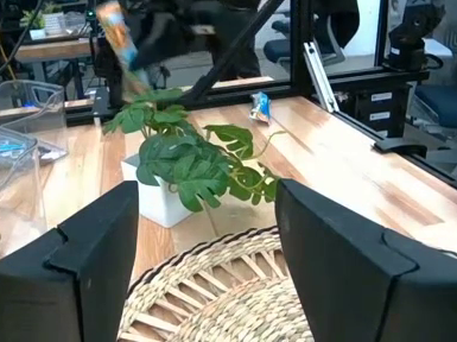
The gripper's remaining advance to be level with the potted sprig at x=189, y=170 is 8 inches.
